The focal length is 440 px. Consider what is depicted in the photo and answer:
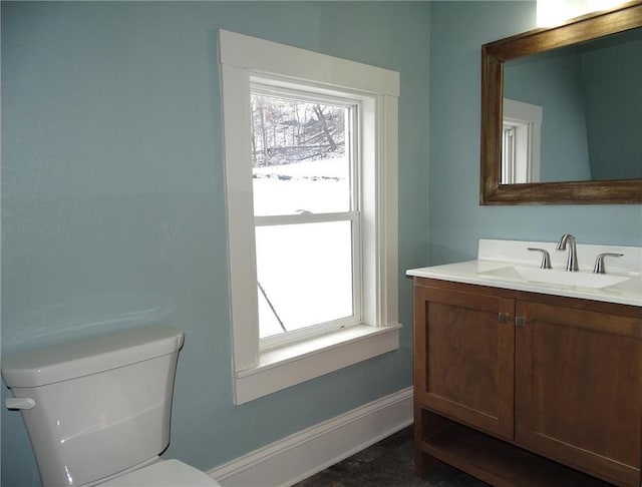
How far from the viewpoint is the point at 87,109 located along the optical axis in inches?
54.9

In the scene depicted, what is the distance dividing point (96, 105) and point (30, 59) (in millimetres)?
203

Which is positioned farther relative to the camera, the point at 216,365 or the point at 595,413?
the point at 216,365

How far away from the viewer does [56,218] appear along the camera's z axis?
136cm

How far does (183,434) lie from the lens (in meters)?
1.65

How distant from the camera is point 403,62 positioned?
2.30 m

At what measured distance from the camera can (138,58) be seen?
1.49 m

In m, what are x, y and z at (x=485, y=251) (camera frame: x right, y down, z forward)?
(0.82, 0.04, 2.23)

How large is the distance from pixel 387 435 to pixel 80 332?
1.62 metres

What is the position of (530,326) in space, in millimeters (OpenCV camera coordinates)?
(734, 290, 1559)

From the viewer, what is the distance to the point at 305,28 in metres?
1.89

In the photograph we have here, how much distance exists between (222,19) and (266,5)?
0.22 meters

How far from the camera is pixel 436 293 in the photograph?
1844 mm

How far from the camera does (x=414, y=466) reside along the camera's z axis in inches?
80.4

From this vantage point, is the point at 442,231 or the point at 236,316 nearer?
the point at 236,316

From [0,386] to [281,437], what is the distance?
42.5 inches

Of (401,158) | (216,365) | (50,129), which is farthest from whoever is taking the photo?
(401,158)

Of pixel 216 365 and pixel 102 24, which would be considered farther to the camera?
pixel 216 365

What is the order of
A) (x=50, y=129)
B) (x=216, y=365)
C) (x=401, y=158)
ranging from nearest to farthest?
(x=50, y=129), (x=216, y=365), (x=401, y=158)

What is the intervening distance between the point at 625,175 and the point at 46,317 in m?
2.12

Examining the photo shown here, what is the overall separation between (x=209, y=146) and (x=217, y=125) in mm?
87

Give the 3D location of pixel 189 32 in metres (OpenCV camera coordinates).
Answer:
(-0.47, -0.75, 1.59)

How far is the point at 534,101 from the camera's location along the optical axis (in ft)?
6.71
